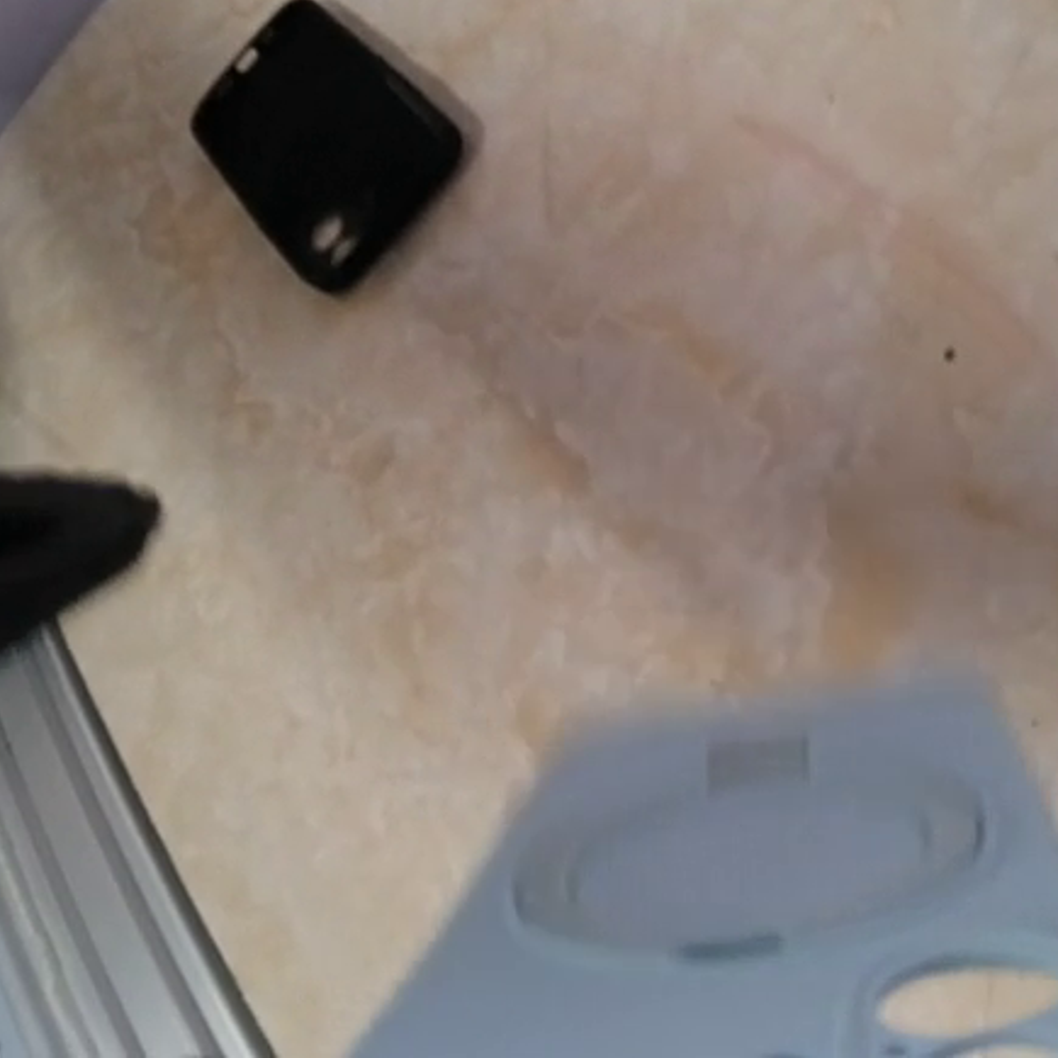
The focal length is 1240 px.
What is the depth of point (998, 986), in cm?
25.2
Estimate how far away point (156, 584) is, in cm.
42.1
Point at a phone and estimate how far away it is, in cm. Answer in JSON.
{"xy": [324, 139], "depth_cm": 44.7}
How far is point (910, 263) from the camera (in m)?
0.322
